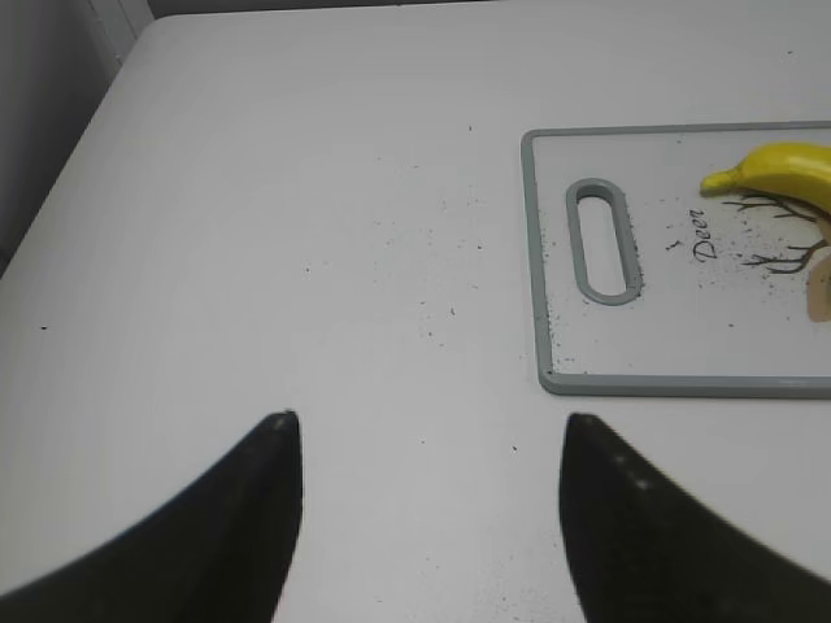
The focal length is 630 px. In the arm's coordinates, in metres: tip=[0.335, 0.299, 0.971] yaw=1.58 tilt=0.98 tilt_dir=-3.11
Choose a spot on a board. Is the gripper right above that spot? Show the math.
Board: pixel (558, 260)
Going straight down, the gripper lands: below the picture
Error right in the picture ≈ 0.082 m
Error up in the picture ≈ 0.221 m
Picture right, in the arm's axes = (cos(yaw), sin(yaw)) = (cos(1.58), sin(1.58)) = (-0.009, 1.000)
Picture up, in the arm's axes = (-sin(yaw), cos(yaw)) = (-1.000, -0.009)
Move = error right × picture right + error up × picture up = 0.082 × (-0.009, 1.000) + 0.221 × (-1.000, -0.009) = (-0.222, 0.080) m
New position = tip + move = (0.335, 0.299) + (-0.222, 0.080) = (0.113, 0.379) m
Distance to move = √((-0.222)² + 0.080²) = 0.236 m
Lined up (within 0.02 m)? 0.236 ≥ 0.02, so no
